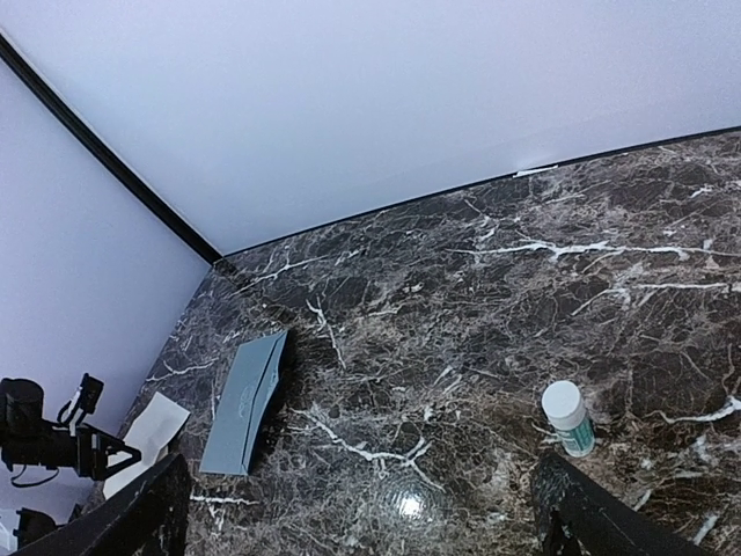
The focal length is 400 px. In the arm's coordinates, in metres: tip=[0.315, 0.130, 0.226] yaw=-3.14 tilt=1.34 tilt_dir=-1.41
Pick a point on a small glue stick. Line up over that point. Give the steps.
Small glue stick: pixel (562, 402)
Where the gripper would land: (532, 550)
Offset right in the picture: about 0.050 m
Offset up in the picture: about 0.067 m
Picture right, in the arm's axes = (cos(yaw), sin(yaw)) = (cos(-3.14), sin(-3.14)) = (-1.000, -0.002)
Picture up, in the arm's axes = (-sin(yaw), cos(yaw)) = (0.002, -1.000)
Move = offset right * picture right + offset up * picture up = 0.050 * (-1.000, -0.002) + 0.067 * (0.002, -1.000) = (-0.050, -0.067) m
Goal = tip + move = (0.315, 0.130) + (-0.050, -0.067) = (0.265, 0.063) m
Distance to move = sqrt((-0.050)^2 + (-0.067)^2) = 0.084 m
Lined up already (within 0.02 m)? 0.084 >= 0.02, so no
